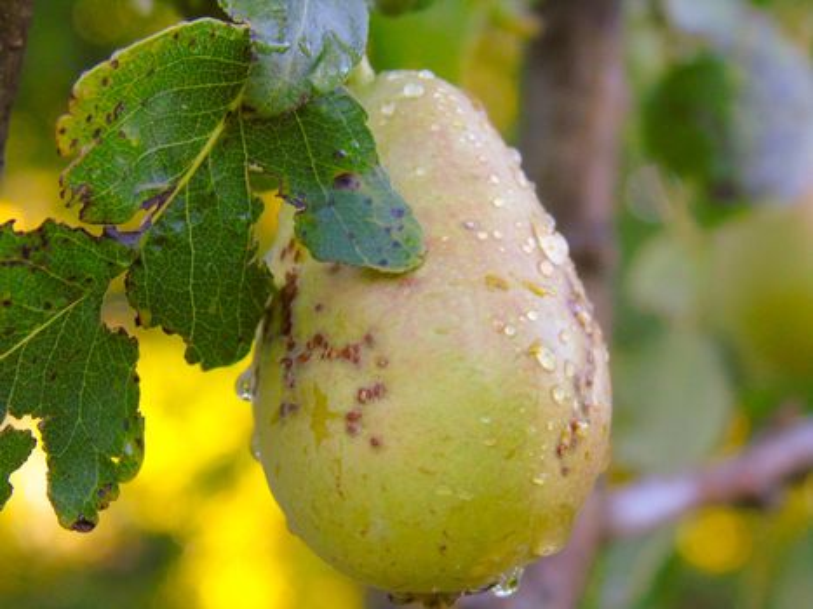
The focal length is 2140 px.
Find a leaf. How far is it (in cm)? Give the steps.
Location: (178, 183)
Opposite edges: (150, 40), (213, 364)
Apparent span = sqrt((213 - 150)^2 + (364 - 40)^2) = 330 px
Actual span: about 5.5 cm
Distance from the camera = focal length * actual span / apparent span = 2140 * 5.5 / 330 = 35.7 cm
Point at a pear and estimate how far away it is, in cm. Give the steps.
Location: (437, 369)
Opposite edges: (422, 594), (453, 87)
Apparent span = sqrt((453 - 422)^2 + (594 - 87)^2) = 508 px
Actual span: about 8.5 cm
Distance from the camera = focal length * actual span / apparent span = 2140 * 8.5 / 508 = 35.8 cm
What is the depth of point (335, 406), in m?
0.356
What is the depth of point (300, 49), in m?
0.351
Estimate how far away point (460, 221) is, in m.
0.367
